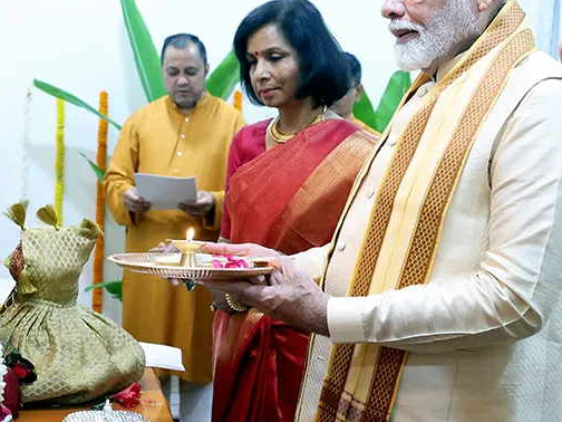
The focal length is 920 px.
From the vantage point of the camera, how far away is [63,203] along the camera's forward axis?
547cm

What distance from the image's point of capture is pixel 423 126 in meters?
1.76

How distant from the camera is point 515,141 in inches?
62.3

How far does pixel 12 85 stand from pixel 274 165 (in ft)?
10.1

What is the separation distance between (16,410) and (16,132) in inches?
147

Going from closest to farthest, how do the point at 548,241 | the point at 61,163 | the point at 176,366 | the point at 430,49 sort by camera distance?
the point at 548,241, the point at 430,49, the point at 176,366, the point at 61,163

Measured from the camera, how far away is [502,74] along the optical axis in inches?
66.1

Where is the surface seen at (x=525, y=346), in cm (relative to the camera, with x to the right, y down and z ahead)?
(43, 24, 165)

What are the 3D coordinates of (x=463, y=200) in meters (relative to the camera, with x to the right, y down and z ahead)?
(0.32, -0.02, 1.64)

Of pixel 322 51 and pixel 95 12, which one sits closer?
pixel 322 51

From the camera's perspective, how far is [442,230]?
1.64 metres

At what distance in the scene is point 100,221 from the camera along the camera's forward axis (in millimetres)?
5489

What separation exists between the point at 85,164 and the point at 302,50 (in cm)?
290

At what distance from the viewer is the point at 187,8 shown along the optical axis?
5.54 meters

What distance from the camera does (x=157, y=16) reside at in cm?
548

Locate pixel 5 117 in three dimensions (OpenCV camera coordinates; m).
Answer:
(-1.63, -0.55, 5.35)

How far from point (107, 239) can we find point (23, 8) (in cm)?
146

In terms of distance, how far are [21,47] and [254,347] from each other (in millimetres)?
3498

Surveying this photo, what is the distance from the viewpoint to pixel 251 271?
1.65 m

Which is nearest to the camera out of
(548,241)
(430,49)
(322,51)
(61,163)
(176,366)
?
(548,241)

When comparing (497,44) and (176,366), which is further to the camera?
(176,366)

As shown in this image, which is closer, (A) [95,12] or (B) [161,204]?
(B) [161,204]

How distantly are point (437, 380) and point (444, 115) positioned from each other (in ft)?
1.57
